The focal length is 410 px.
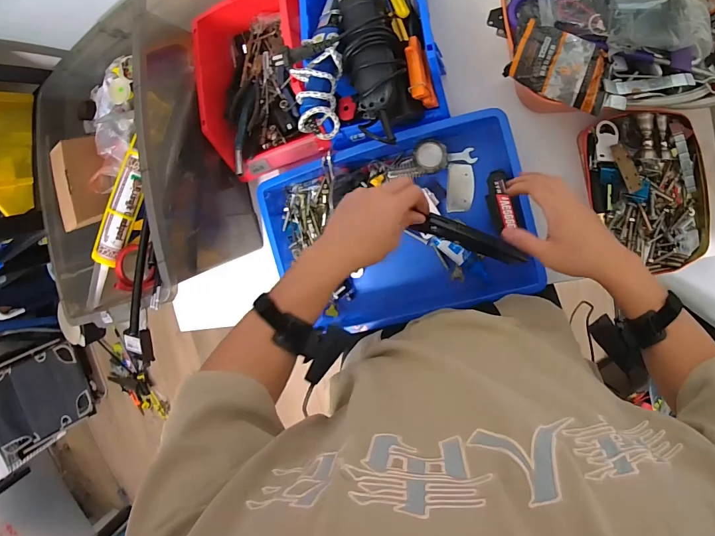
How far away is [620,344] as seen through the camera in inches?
15.13

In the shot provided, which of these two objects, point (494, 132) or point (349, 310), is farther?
point (349, 310)

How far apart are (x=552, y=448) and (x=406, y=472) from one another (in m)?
0.091

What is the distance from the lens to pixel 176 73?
0.642 metres

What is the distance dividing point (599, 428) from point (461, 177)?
1.658ft

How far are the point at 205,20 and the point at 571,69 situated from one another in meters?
0.625

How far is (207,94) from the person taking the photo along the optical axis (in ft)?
2.158

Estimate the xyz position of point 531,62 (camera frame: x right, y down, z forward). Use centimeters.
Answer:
(20.3, -25.9, 42.6)

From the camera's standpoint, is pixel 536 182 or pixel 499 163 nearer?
pixel 536 182

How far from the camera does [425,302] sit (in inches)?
27.73

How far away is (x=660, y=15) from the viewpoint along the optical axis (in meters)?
0.314

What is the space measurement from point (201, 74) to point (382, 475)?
69.7cm

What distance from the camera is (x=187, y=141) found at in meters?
0.626

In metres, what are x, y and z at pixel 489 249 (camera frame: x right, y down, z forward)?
(0.178, -0.025, 0.533)

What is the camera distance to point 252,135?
0.691 meters

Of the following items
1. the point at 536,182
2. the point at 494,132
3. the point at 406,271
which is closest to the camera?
the point at 536,182

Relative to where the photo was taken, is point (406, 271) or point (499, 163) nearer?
point (499, 163)

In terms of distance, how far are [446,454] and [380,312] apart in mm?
479

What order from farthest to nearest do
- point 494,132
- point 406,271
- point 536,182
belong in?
1. point 406,271
2. point 494,132
3. point 536,182

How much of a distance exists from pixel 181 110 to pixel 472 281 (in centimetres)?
58.9

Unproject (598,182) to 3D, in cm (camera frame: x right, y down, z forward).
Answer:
(36.2, -13.4, 53.5)

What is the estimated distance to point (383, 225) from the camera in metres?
0.423

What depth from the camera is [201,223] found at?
64.8cm
